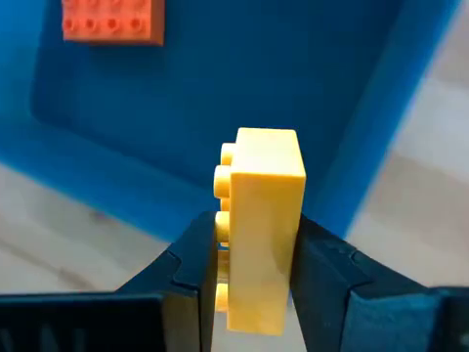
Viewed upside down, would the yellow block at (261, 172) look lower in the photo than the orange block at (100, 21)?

No

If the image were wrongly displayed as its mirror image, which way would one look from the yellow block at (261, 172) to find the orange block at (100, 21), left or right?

Right

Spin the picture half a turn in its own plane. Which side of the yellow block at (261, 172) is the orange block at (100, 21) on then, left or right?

Right

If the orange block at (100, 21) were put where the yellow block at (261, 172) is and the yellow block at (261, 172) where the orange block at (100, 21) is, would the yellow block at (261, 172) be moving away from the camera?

Yes

